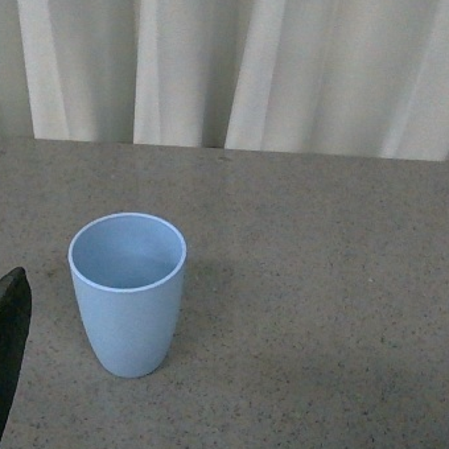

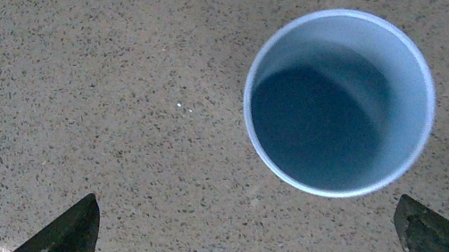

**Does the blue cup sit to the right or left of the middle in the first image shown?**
left

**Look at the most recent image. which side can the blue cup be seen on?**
right

